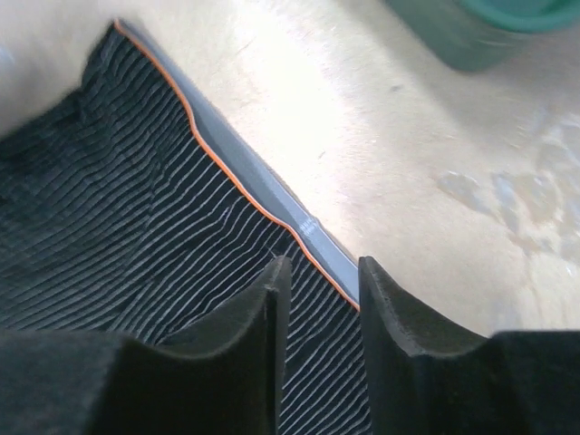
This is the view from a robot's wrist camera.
Q: Compute the depth of the point at (254, 169) in camera coordinates. [cm] Leave out the unit.
A: 22.8
Q: Tell me the distance from the camera to the point at (169, 226). [cm] Leave out the unit.
A: 23.8
Q: What is the depth value of the point at (133, 27) in cm? Leave out the unit.
A: 23.9
Q: How much larger is the depth of the point at (40, 118) than that of the point at (435, 153) in cm? Leave out the unit.
A: 4.8
Q: how far away is the point at (400, 299) from the camera in this shot
[cm] Leave out the unit.
A: 9.7
Q: Can you estimate how far the point at (169, 226) is from the point at (283, 130) in cm? Leave out the unit.
A: 8.7
